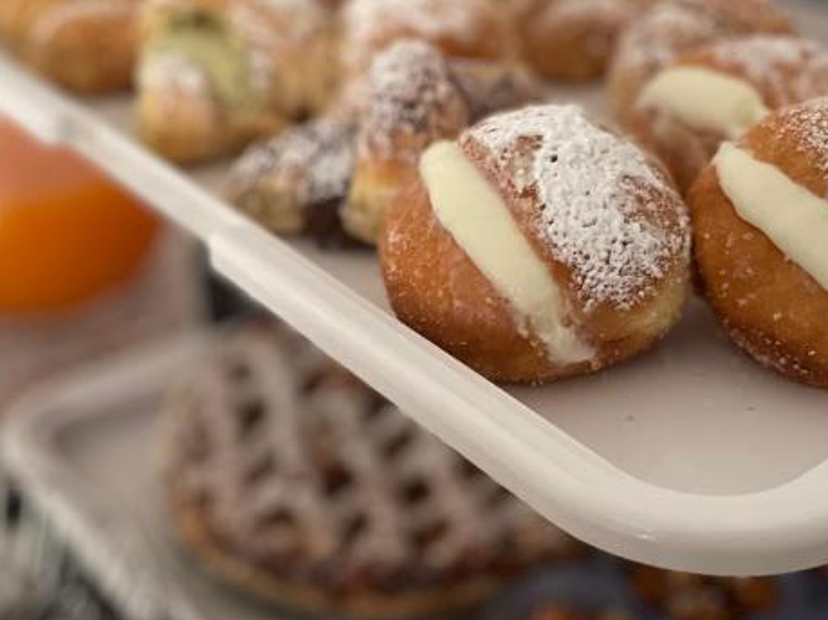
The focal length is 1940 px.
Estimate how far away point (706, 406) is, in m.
0.661
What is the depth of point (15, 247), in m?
1.179
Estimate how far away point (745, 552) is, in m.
0.597
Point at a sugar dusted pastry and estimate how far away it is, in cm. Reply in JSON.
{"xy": [331, 491], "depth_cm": 102.5}
